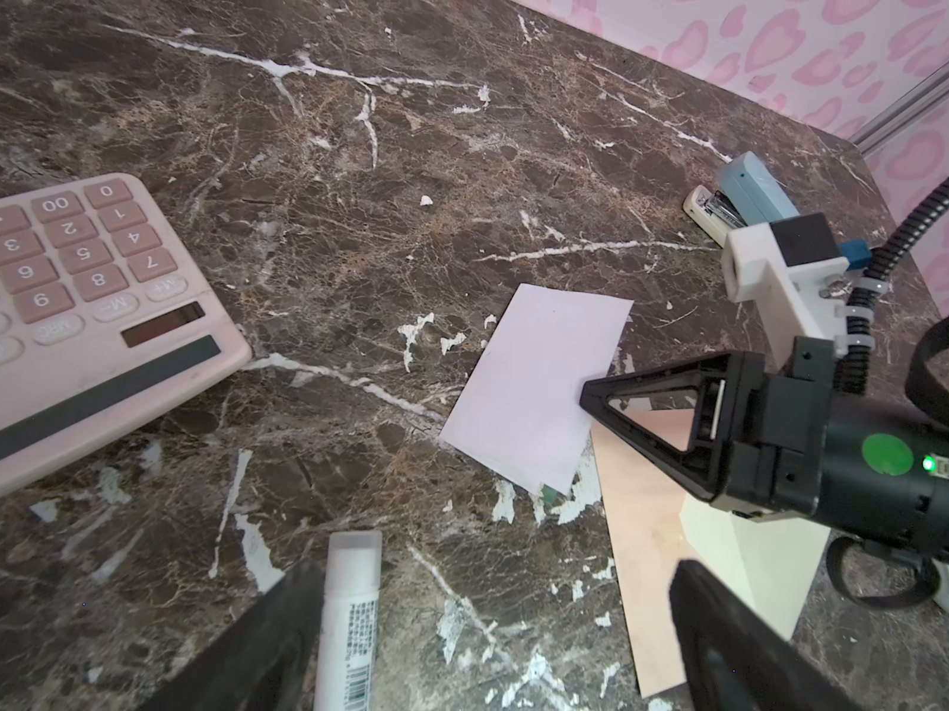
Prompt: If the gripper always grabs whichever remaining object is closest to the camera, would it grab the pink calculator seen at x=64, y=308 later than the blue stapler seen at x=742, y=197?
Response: no

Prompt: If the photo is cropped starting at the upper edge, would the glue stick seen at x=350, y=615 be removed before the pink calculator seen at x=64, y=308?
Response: no

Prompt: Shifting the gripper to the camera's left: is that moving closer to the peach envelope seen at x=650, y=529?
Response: no

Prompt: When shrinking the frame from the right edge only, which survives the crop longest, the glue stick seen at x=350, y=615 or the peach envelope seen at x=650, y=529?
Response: the glue stick

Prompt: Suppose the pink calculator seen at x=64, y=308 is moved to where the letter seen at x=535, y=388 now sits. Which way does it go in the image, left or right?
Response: right

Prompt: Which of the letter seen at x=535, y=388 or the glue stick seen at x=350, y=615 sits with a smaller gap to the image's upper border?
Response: the letter

